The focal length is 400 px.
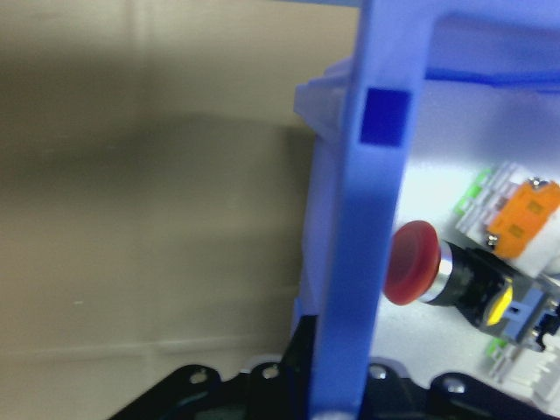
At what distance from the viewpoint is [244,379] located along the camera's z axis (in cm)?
11.0

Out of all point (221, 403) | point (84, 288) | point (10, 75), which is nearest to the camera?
point (221, 403)

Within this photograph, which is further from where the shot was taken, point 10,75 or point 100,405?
point 100,405

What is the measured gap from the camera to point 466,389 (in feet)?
0.337

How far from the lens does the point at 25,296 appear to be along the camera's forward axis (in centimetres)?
24.6

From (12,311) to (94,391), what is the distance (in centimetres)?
7.3

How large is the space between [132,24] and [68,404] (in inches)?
9.54

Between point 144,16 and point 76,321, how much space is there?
0.189m

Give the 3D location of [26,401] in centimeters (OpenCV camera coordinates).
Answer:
(-16.6, 12.3, 26.0)

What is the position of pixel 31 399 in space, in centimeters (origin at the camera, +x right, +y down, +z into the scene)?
(-16.3, 12.2, 26.0)

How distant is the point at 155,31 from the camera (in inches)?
9.04

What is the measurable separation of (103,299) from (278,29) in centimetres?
19.8

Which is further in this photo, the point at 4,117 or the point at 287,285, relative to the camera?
the point at 287,285

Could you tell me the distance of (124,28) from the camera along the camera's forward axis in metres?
0.226

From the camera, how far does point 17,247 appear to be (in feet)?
0.786

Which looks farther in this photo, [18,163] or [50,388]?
[50,388]

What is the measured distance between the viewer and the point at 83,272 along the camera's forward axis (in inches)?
9.80

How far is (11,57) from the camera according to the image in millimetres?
219

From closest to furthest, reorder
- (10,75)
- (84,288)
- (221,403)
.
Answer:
(221,403), (10,75), (84,288)

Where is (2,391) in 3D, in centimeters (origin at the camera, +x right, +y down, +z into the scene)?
(-17.9, 11.5, 25.6)

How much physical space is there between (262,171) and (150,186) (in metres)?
0.070

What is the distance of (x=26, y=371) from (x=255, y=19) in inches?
10.24

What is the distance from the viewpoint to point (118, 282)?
254 mm
